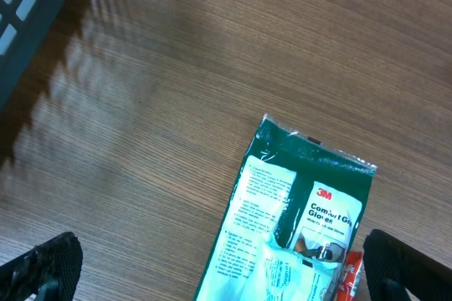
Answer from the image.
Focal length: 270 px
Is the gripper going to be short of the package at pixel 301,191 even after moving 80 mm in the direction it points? yes
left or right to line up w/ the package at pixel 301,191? right
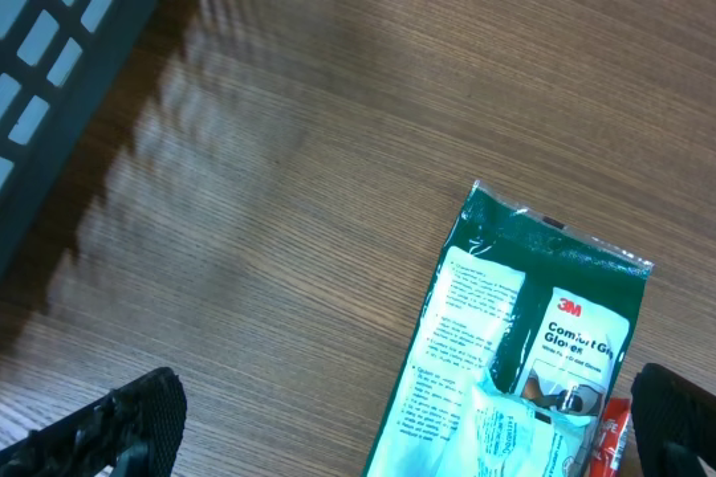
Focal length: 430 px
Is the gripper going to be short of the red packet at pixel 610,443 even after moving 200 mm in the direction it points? no
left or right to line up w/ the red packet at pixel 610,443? right
